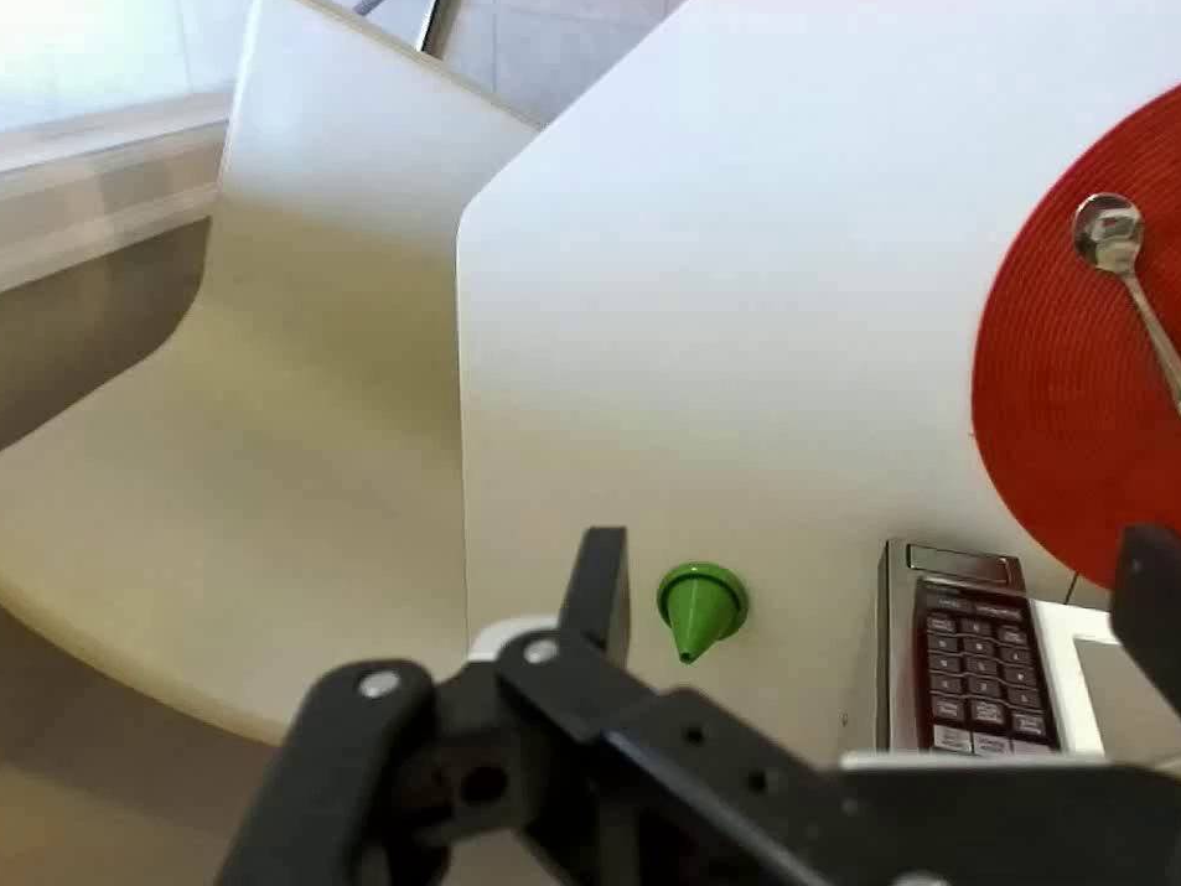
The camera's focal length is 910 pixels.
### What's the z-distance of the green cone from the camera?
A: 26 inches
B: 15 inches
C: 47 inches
A

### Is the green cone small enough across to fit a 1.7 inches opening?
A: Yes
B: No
B

